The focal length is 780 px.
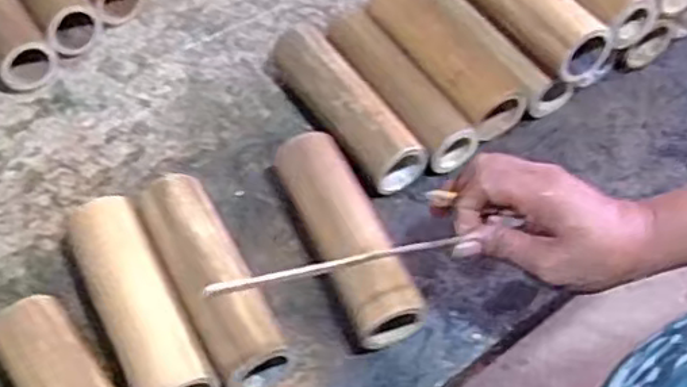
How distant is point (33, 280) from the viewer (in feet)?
2.13

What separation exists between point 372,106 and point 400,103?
2.5 centimetres

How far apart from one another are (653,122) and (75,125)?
21.09 inches

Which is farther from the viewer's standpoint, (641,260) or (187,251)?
(187,251)

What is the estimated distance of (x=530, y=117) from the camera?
2.322 feet

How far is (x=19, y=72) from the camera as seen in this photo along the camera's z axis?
0.77 metres

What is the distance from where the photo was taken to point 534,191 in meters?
0.49

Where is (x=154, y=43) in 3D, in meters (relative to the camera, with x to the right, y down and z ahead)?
(-0.195, -0.154, 0.805)

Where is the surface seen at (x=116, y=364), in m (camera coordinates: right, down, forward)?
(-0.168, 0.127, 0.583)

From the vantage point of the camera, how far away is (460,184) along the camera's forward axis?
527 mm

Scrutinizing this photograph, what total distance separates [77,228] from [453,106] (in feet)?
1.08

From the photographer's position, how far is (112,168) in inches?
28.08

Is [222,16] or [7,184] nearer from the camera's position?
[7,184]

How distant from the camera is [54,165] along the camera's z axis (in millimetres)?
718

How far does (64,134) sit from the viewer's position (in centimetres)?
73.9

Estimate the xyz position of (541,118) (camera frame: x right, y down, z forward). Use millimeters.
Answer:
(179, -68, 706)

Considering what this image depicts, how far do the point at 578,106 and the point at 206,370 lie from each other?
0.41m

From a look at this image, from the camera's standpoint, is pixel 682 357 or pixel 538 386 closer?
pixel 682 357

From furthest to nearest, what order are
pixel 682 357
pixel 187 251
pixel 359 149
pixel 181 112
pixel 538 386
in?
1. pixel 538 386
2. pixel 181 112
3. pixel 359 149
4. pixel 187 251
5. pixel 682 357

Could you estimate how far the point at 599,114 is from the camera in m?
0.71

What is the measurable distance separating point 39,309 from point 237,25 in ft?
1.22

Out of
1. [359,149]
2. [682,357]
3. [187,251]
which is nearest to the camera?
[682,357]

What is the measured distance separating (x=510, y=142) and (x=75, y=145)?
402mm
